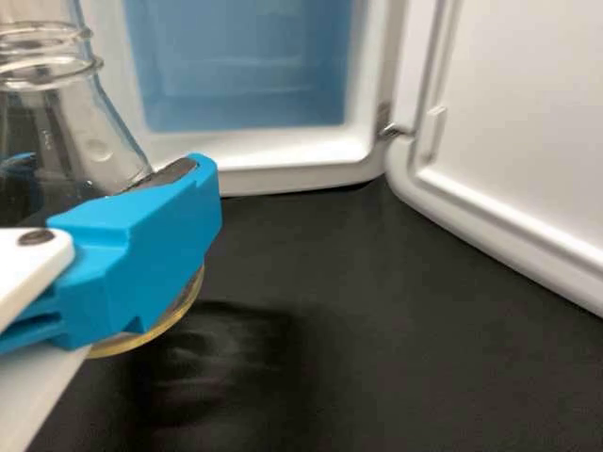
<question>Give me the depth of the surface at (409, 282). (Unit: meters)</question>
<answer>around 0.272 m</answer>
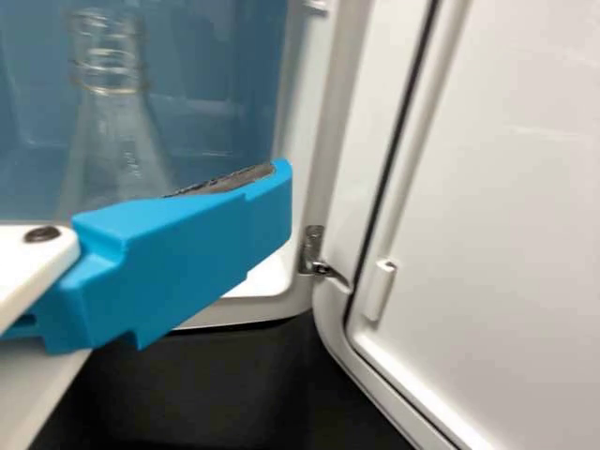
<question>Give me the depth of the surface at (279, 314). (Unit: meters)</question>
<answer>around 0.266 m</answer>
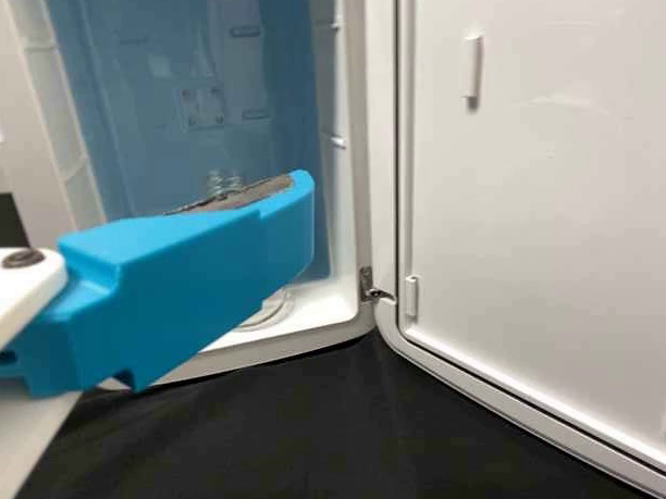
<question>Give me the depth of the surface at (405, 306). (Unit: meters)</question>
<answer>around 0.388 m</answer>
